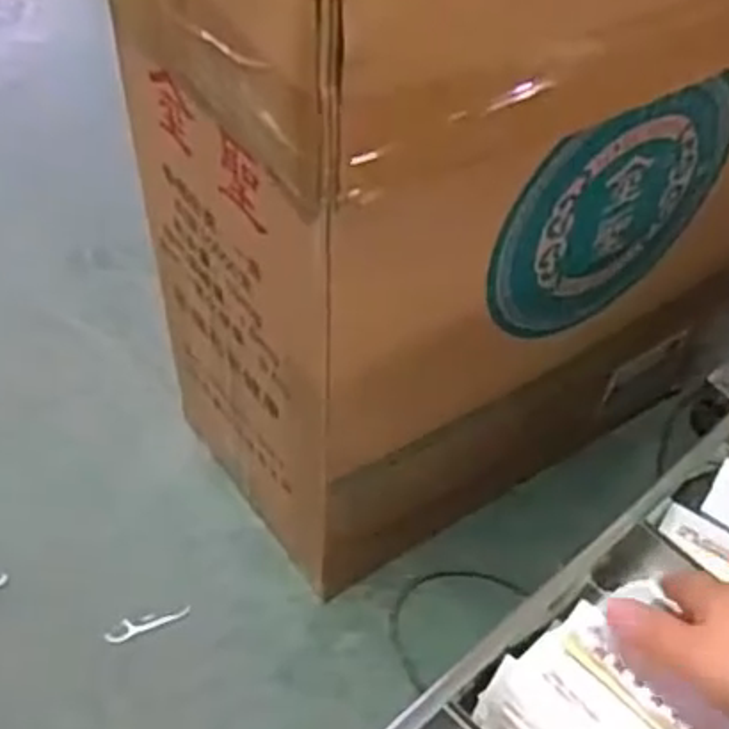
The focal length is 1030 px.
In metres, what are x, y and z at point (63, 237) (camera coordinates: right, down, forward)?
(-0.341, -0.139, 1.230)

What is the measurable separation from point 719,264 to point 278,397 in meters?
0.436

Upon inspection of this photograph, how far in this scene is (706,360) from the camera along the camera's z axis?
115.8 cm

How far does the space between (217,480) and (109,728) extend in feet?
0.840

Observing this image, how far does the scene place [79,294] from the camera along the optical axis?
117.1 cm

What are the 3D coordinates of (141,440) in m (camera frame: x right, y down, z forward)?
(-0.220, 0.078, 1.039)

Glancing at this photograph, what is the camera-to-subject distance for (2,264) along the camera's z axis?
3.935ft

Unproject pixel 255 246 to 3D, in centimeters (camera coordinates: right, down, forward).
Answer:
(-7.0, -7.4, 68.9)

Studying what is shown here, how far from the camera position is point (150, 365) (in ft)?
3.617

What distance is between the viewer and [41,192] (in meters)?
1.279

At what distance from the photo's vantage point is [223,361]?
0.840 m

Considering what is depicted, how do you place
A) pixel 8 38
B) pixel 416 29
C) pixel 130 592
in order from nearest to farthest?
1. pixel 416 29
2. pixel 130 592
3. pixel 8 38

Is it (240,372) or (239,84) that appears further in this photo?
(240,372)

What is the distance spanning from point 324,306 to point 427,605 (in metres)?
0.392

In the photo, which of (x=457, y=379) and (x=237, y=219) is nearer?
(x=237, y=219)

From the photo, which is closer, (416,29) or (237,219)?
(416,29)

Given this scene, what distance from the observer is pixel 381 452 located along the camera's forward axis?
79.4 cm

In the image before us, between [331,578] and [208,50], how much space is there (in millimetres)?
455

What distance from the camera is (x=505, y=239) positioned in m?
0.691

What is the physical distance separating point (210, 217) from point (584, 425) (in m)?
0.455

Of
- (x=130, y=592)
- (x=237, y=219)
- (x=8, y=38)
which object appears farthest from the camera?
(x=8, y=38)

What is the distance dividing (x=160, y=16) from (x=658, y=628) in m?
0.457

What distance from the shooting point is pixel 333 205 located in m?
0.578
